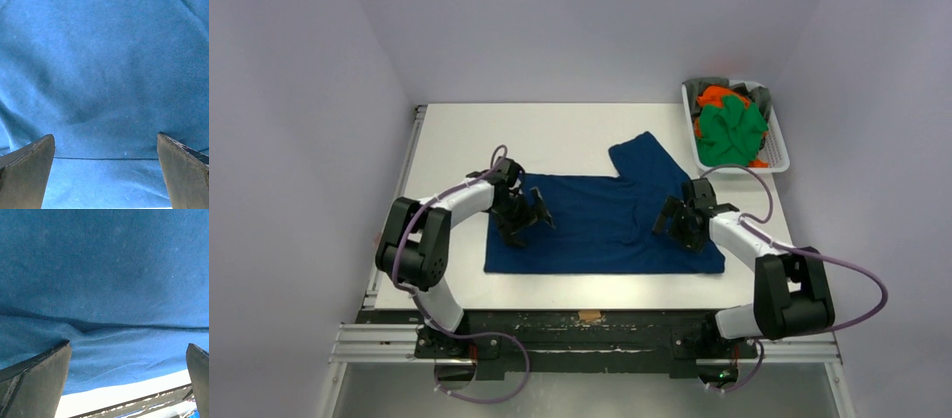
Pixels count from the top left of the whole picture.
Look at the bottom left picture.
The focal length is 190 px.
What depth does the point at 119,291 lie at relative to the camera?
0.12m

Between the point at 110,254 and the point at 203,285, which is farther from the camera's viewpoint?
the point at 203,285

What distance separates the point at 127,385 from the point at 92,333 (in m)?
0.16

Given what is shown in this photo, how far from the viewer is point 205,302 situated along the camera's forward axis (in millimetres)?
161

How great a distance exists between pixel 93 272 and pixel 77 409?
0.24m

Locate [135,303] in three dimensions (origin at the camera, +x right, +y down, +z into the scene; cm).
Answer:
(2.3, -0.7, 13.7)

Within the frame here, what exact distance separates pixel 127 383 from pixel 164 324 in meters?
0.14

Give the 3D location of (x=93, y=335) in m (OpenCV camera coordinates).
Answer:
(-0.008, 0.017, 0.146)

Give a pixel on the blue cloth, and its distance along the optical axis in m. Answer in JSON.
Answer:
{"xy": [133, 273], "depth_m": 0.116}

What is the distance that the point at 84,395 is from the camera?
25.0cm

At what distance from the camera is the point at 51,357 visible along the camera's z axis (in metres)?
0.12

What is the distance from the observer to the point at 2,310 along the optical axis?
4.53 inches

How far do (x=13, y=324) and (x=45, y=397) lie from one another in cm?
4.6

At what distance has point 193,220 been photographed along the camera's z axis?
0.328 ft

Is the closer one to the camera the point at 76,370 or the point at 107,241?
the point at 107,241

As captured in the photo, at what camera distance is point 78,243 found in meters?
0.10

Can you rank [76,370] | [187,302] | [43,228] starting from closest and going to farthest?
[43,228] → [187,302] → [76,370]

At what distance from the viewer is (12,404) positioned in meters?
0.09
